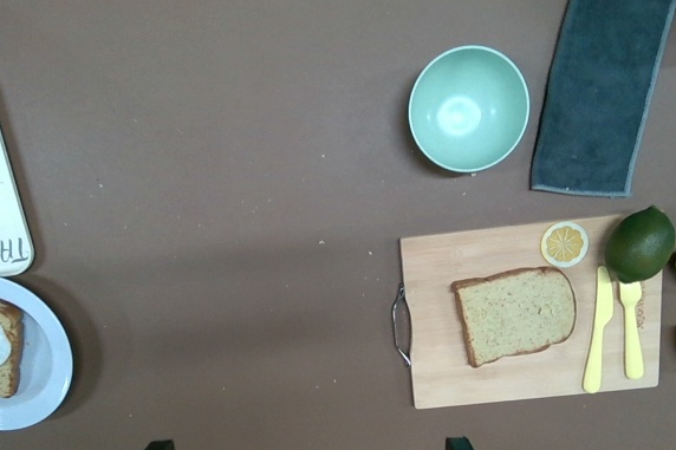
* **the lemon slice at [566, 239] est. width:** 6 centimeters
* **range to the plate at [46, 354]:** 62 centimeters
